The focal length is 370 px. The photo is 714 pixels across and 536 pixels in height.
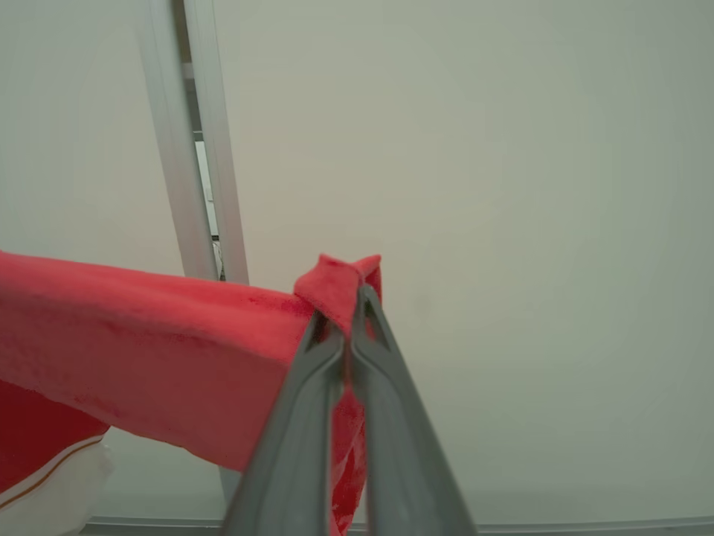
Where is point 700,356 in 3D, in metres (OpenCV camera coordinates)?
(0.454, 0.116, 0.495)

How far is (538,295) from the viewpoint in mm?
464

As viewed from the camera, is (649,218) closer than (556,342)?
Yes

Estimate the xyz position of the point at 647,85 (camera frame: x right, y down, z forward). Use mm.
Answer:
(307, -193, 394)

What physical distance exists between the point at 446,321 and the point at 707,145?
1.141 ft

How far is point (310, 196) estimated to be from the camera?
0.421 meters

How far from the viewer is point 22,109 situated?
1.251 ft

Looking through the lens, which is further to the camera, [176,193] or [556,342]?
[556,342]

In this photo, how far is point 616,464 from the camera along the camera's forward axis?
0.548m

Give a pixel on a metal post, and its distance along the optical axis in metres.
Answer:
(187, 149), 0.401 metres

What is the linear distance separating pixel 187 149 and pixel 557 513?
741 millimetres

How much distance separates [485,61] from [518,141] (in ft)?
0.299

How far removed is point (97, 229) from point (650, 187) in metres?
0.650

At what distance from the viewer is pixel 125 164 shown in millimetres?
404

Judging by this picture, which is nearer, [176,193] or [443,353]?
[176,193]

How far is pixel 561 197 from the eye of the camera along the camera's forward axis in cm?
42.8

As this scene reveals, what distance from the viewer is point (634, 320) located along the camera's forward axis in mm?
477

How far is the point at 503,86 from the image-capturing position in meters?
0.391
